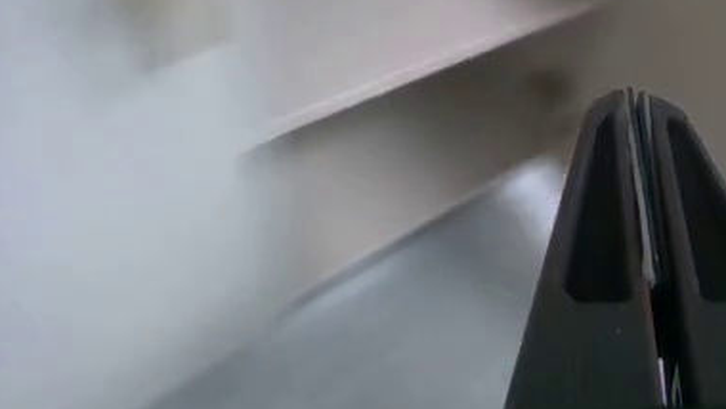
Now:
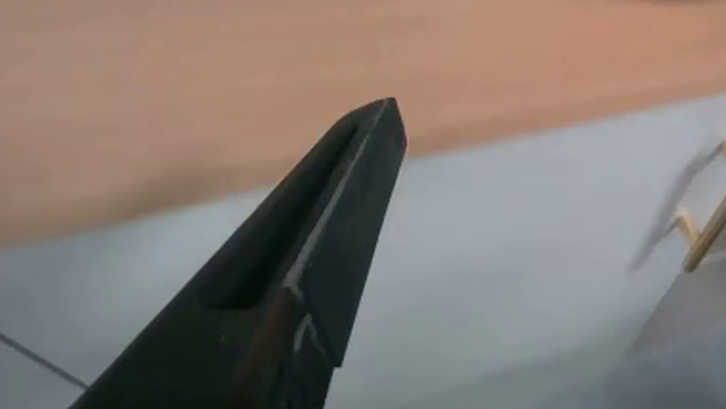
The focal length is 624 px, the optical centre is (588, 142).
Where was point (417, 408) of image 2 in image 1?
out of view
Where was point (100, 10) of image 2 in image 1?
out of view
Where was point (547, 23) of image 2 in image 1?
out of view
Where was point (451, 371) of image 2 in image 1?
out of view
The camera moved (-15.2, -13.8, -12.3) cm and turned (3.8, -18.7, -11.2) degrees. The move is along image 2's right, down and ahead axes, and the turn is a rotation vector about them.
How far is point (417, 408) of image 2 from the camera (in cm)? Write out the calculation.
In image 1: out of view, so can't triangulate
Depth by eye ≈ 57.3 cm
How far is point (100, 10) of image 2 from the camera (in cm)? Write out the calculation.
In image 1: out of view, so can't triangulate
Depth by eye ≈ 18.6 cm
